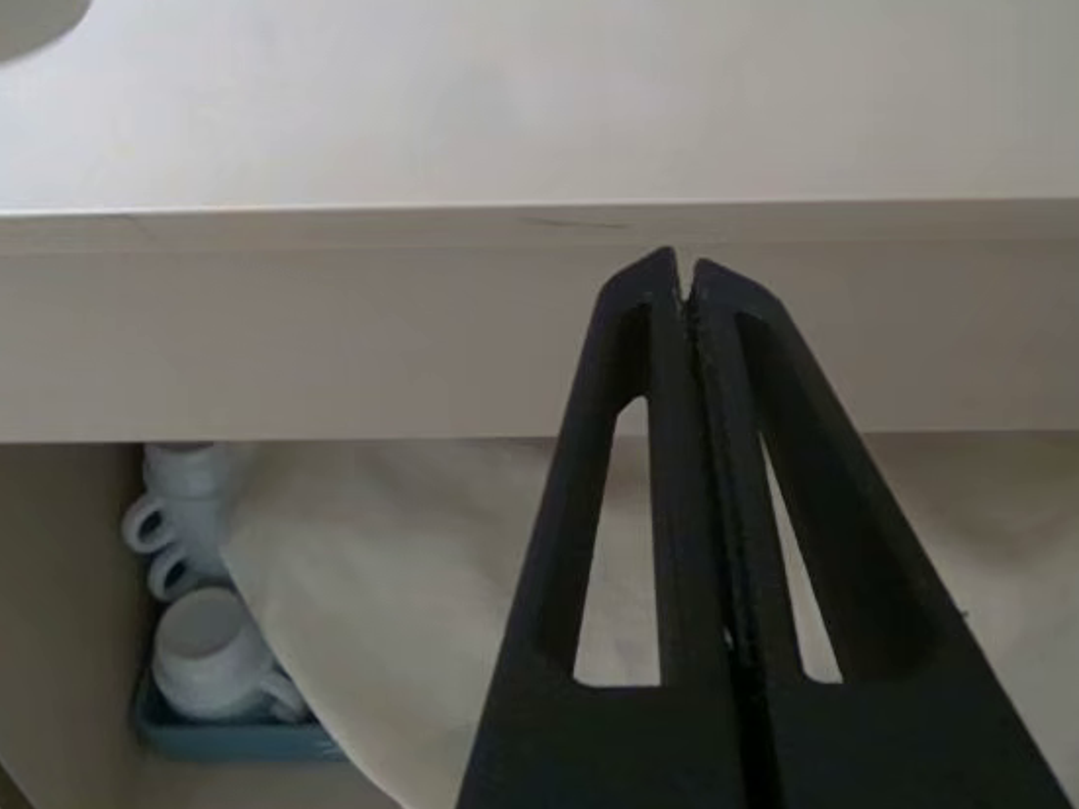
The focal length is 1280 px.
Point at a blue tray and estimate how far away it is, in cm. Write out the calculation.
Location: (187, 737)
Endpoints: (133, 707), (315, 761)
Size in pixels = √((315 - 133)² + (761 - 707)²) = 190 px
Actual size ≈ 11.0 cm
Distance = focal length · actual size / size in pixels = 1280 · 11.0 / 190 = 74.1 cm
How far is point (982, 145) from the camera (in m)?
0.354
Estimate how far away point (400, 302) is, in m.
0.369
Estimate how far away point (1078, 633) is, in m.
0.631
